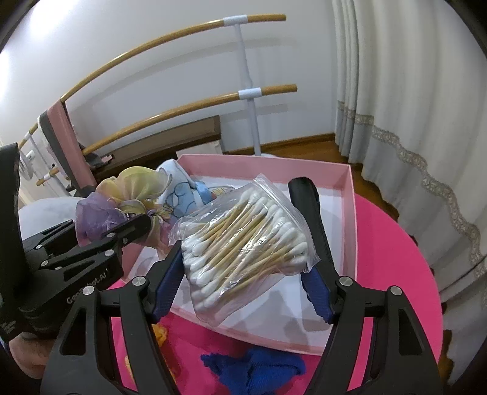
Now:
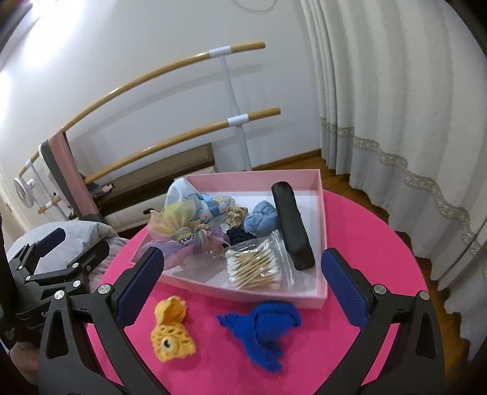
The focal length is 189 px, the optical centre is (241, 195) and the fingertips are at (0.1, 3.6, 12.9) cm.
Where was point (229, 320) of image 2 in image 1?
[217, 365]
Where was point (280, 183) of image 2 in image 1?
[300, 179]
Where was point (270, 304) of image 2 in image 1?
[270, 355]
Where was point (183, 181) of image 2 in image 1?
[173, 164]
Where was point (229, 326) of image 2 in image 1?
[216, 373]
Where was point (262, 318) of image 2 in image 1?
[258, 371]
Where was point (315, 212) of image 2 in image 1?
[338, 221]
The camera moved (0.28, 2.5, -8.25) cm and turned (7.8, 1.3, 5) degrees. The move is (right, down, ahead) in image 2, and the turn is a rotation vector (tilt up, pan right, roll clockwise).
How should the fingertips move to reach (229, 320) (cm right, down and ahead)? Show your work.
Match in image 1: (217, 365)
Lens distortion: too large to triangulate
Depth ≈ 17.3 cm
Right of the camera ≈ -1.3 cm
Down from the camera ≈ 13.7 cm
From the fingertips = (right, down, depth) - fingertips = (-1.3, 13.7, 17.3) - (0.1, 3.6, 12.9) = (-1.4, 10.1, 4.4) cm
Between the fingers? no
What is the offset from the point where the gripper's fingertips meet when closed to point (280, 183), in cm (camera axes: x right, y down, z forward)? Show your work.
Match in image 1: (300, 179)
Lens distortion: small
With the camera's turn undone = (300, 179) rotated by (-7.8, -1.3, -5) degrees = (295, 200)
Shift in y = 200 - 183 = 17 px
Pixels from centre = 200 - 195 = 5 px
Depth = (focal length * move down - pixels from centre * move ahead) / shift = (189 * 2.5 - 5 * (-8.25)) / 17 = (472.5 - (-41.25)) / 17 = 513.75 / 17 = 30.2 cm
Right of the camera = (x - centre x) * depth / focal length = (280 - 241) * 30.2 / 189 = 6.2 cm
Down from the camera = (y - centre y) * depth / focal length = (183 - 195) * 30.2 / 189 = -1.9 cm
From the fingertips = (right, down, depth) - fingertips = (6.2, -1.9, 30.2) - (0.1, 3.6, 12.9) = (6.1, -5.5, 17.3) cm
Between the fingers? no
